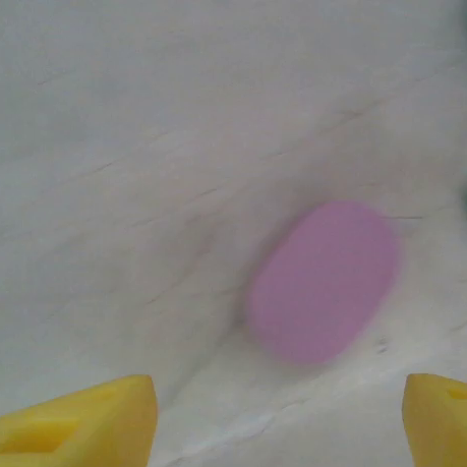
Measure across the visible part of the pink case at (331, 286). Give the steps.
Real span: about 4.6 cm
Edge pixels: (277, 248), (373, 315)
Apparent span = sqrt((373 - 277)^2 + (315 - 248)^2) = 117 px
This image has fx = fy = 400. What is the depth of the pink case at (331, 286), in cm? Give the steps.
Distance = focal length * real span / apparent span = 400 * 4.6 / 117 = 15.7 cm
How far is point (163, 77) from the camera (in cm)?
14.4
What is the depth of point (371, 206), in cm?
16.0
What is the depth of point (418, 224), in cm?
16.4
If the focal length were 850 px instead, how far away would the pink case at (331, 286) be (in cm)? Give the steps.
Distance = focal length * real span / apparent span = 850 * 4.6 / 117 = 33.4 cm
